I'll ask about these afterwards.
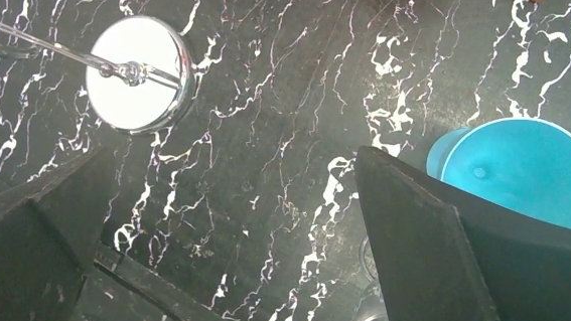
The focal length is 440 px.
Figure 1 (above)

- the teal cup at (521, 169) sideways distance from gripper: 21.5cm to the right
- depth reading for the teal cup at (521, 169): 31.7cm
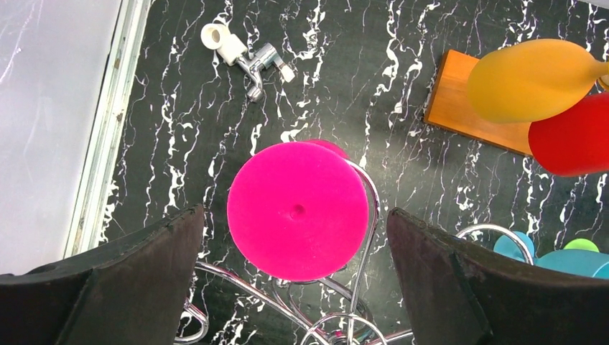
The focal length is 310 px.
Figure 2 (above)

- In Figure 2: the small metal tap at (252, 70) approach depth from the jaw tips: 34.2cm
